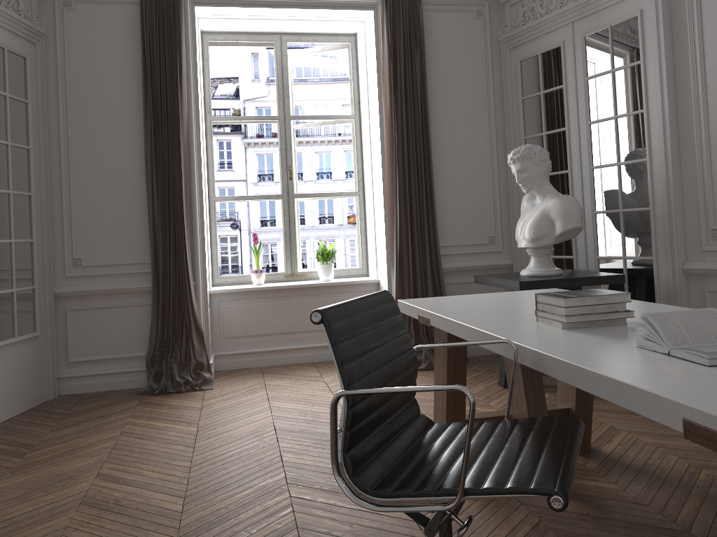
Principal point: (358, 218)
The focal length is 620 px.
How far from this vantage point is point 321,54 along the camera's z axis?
8.77m

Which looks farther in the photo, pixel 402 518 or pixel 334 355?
pixel 402 518

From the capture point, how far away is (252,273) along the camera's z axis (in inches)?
215

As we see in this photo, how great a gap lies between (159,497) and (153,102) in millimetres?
3106

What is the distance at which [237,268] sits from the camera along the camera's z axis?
8429 mm

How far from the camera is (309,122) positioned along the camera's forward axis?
8712 mm

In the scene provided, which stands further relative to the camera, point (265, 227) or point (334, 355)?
point (265, 227)

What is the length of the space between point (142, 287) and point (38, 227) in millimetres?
856

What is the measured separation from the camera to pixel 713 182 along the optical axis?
3827 mm

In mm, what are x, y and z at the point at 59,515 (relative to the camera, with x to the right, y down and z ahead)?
(-1234, 1230, 2557)

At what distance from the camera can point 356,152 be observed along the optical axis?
589cm

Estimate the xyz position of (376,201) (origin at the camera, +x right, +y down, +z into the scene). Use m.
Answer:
(0.16, -0.15, 5.51)

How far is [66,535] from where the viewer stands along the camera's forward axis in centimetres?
238

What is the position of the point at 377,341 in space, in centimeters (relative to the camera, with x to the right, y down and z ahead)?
(5, 34, 169)

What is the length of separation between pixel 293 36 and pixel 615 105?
296 centimetres

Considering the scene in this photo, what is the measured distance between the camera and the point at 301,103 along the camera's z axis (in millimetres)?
8705

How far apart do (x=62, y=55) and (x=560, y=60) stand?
12.7ft

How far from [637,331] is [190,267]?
3562 mm

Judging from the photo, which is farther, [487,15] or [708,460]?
[487,15]

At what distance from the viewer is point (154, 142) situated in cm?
482

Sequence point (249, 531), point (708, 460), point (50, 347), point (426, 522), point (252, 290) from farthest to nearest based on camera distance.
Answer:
point (252, 290) > point (50, 347) > point (708, 460) > point (249, 531) > point (426, 522)

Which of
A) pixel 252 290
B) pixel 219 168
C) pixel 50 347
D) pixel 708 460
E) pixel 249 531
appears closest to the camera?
pixel 249 531

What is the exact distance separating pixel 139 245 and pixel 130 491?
2414mm
